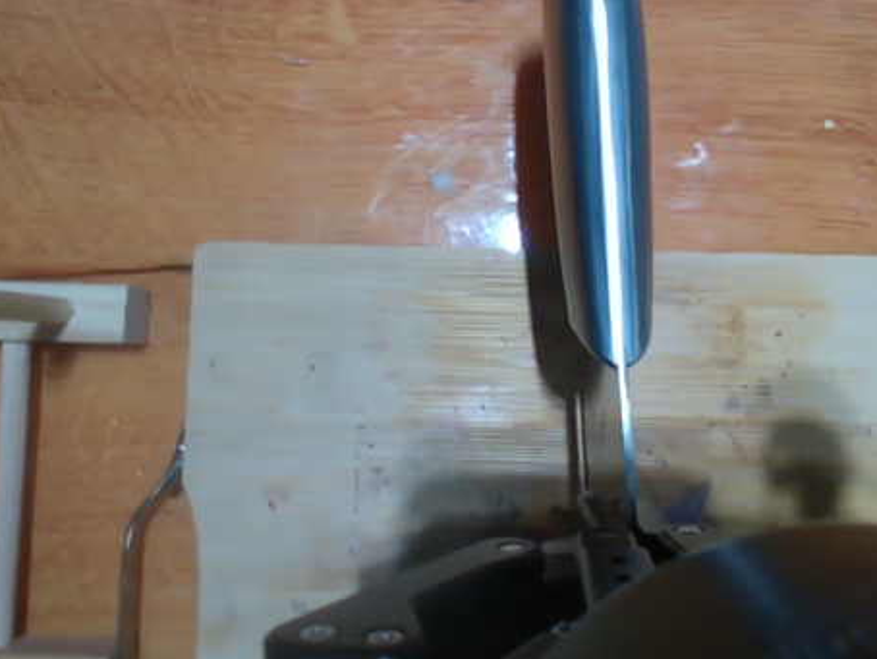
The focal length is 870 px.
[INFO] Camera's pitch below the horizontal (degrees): 85
